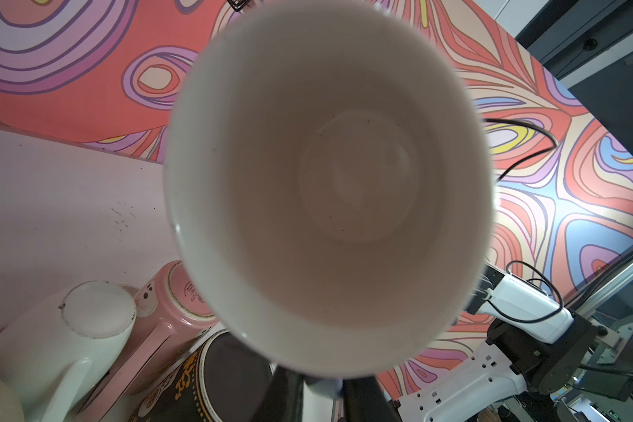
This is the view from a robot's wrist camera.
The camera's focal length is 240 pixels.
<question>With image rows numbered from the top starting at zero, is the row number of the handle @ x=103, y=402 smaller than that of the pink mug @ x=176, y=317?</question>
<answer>no</answer>
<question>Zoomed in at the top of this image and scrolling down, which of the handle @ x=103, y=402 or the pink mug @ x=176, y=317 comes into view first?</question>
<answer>the pink mug</answer>
